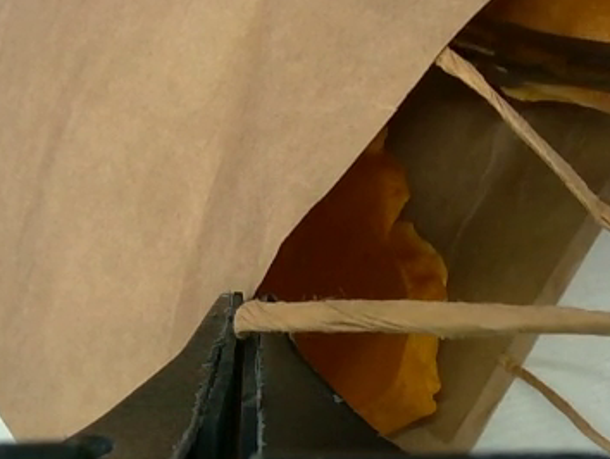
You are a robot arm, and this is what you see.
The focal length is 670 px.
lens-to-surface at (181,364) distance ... 10.5 cm
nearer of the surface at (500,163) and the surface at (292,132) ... the surface at (292,132)
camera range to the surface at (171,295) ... 19.3 cm
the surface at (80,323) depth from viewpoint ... 21.2 cm
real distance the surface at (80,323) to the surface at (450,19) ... 14.3 cm
